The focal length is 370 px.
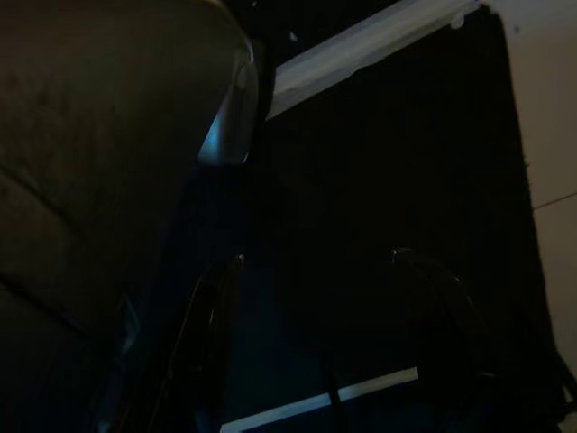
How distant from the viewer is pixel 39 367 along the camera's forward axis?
0.078m

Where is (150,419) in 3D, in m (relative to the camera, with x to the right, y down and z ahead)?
(-0.022, 0.033, 0.058)

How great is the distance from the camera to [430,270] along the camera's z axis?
88mm

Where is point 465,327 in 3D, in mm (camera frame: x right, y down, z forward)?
(35, 23, 72)

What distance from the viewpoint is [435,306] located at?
0.267ft

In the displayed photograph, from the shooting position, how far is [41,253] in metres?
0.082

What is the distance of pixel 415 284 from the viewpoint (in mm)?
91

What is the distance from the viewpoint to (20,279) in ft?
0.260

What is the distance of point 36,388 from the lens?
0.263ft

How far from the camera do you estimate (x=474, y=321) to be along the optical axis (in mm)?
73

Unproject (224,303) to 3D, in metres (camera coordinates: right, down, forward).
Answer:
(-0.015, 0.021, 0.086)

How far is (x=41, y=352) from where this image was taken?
0.260 feet
